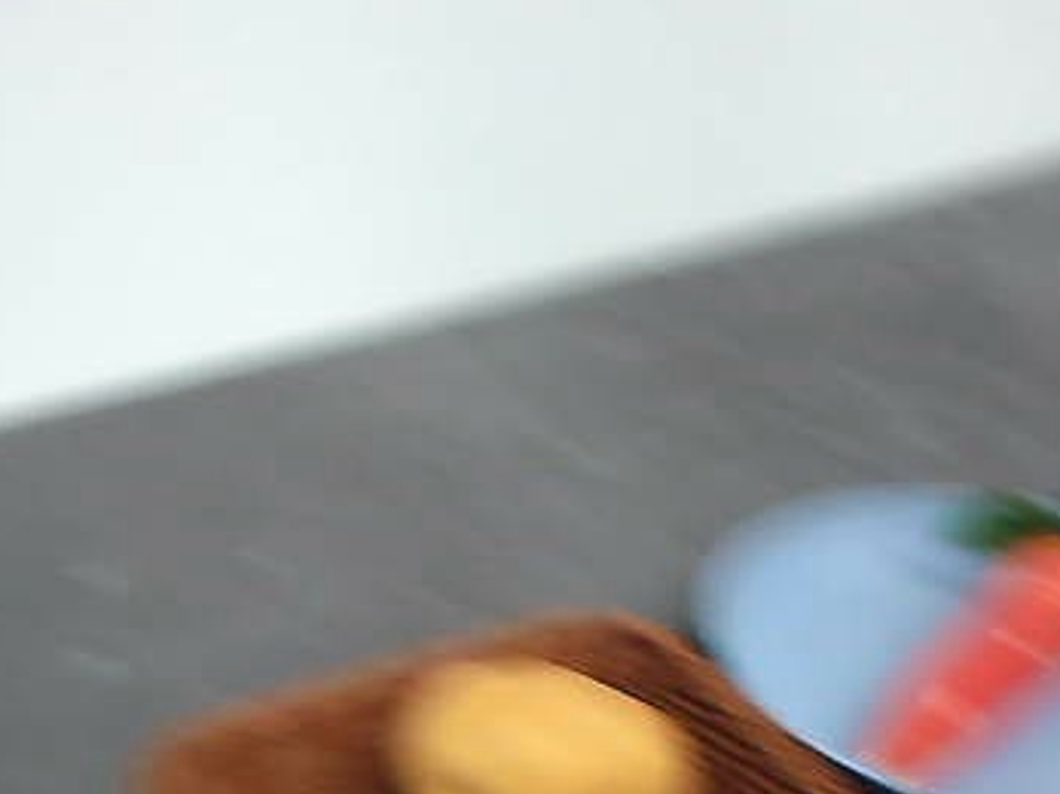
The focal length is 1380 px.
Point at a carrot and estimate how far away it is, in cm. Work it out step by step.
Position in the image: (1052, 606)
Edge pixels: (952, 621), (1043, 697)
Size in the image = sqrt((1043 - 952)^2 + (697 - 621)^2) = 119 px
Real size ≈ 4.1 cm
Depth = focal length * real size / size in the image = 1380 * 4.1 / 119 = 47.5 cm
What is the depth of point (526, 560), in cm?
63.9
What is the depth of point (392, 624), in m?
0.604
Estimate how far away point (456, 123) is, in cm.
82.8
